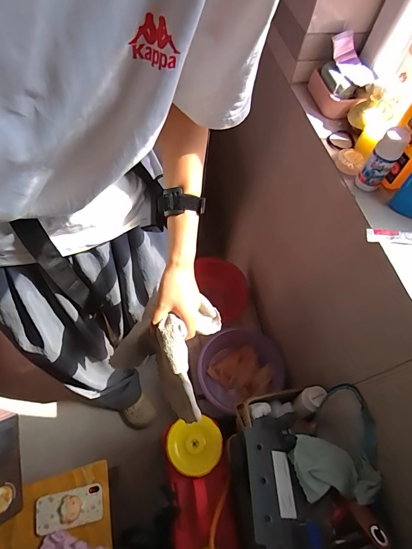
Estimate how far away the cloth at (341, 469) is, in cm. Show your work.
Edges: (289, 454), (379, 490)
Actual size across the view ≈ 18.7 cm
Size in the image = √((379 − 289)² + (490 − 454)²) = 97 px
Focal length ≈ 340 px
Depth = focal length × actual size / size in the image = 340 × 18.7 / 97 = 65.5 cm
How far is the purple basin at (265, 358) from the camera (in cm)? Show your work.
Edges: (196, 371), (286, 371)
Actual size across the view ≈ 27.5 cm
Size in the image = 286 − 196 = 90 px
Depth = focal length × actual size / size in the image = 340 × 27.5 / 90 = 103.9 cm
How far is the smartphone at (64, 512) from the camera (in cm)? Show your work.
Edges: (35, 518), (102, 500)
Actual size across the view ≈ 16.4 cm
Size in the image = √((102 − 35)² + (518 − 500)²) = 69 px
Depth = focal length × actual size / size in the image = 340 × 16.4 / 69 = 80.8 cm
